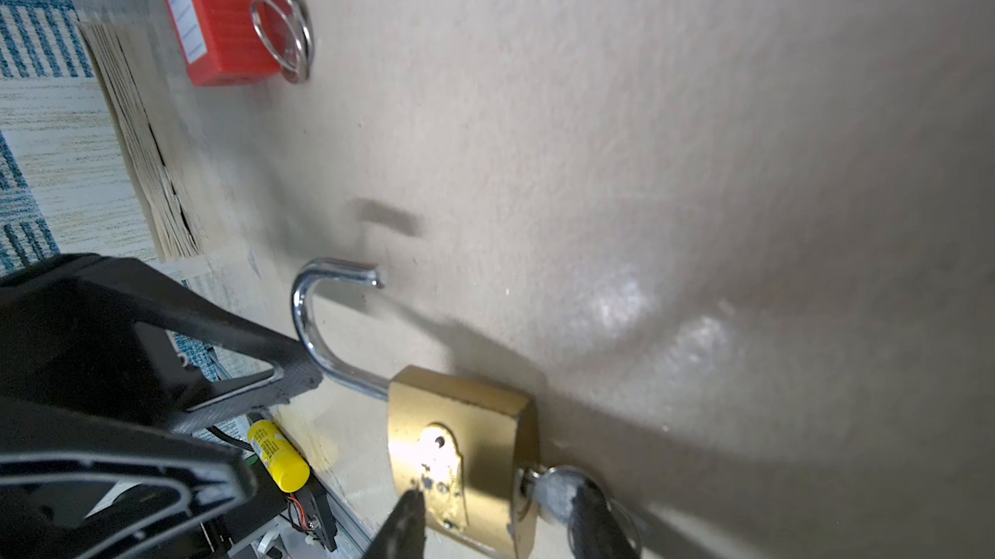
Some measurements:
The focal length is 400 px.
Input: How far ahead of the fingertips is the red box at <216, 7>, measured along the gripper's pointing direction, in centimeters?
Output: Approximately 8.4 cm
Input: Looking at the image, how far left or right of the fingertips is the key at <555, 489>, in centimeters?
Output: Right: 1.5 cm
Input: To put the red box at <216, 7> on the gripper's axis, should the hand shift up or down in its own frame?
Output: Up
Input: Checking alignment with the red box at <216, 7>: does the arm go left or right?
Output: Left
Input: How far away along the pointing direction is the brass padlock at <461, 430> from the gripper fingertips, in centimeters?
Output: Approximately 1.3 cm
